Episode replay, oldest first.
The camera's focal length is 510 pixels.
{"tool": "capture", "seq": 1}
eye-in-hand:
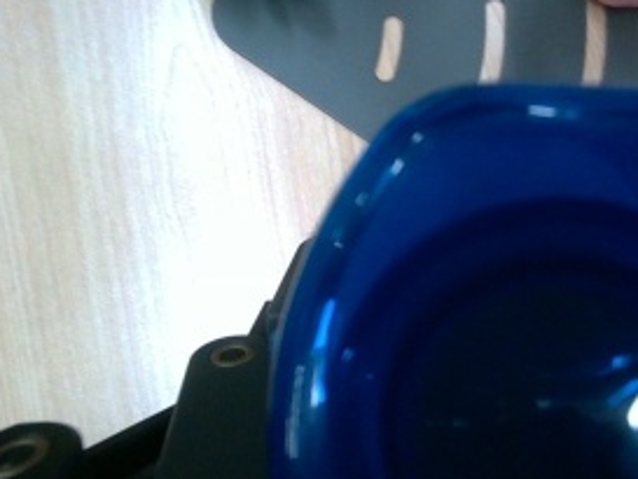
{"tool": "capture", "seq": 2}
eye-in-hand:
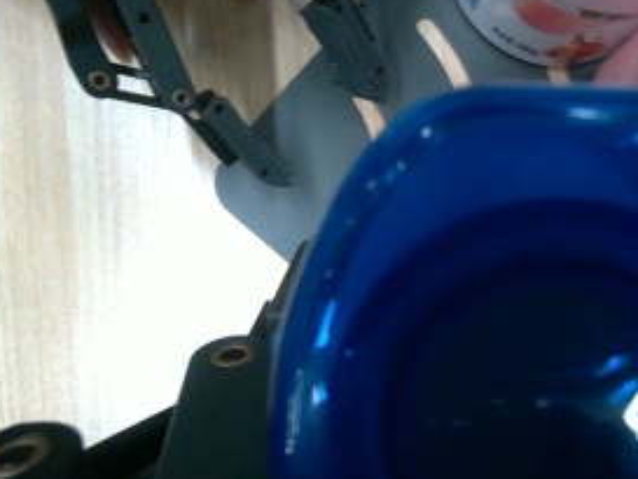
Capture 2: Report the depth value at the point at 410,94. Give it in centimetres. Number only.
20.8
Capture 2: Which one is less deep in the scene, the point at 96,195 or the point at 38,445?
point at 38,445
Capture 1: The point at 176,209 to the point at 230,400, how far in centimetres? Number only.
14.4
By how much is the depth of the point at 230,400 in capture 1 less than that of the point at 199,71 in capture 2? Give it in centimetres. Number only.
14.5
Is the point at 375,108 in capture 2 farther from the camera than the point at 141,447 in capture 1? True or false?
True
